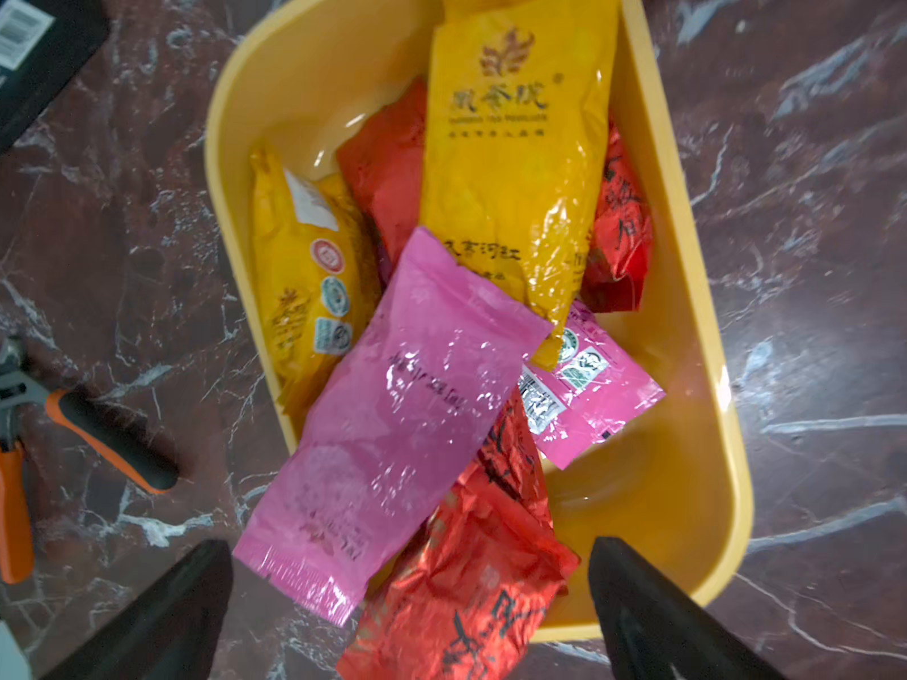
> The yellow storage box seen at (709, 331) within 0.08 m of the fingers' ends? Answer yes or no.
No.
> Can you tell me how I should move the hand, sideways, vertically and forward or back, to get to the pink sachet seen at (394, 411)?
0.005 m left, 0.013 m up and 0.038 m forward.
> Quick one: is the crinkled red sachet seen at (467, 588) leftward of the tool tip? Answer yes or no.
No.
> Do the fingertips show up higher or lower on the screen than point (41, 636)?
Higher.
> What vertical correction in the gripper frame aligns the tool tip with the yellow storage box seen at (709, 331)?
0.035 m up.
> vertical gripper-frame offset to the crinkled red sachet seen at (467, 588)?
0.044 m down.
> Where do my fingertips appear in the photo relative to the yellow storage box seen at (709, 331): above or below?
Below.
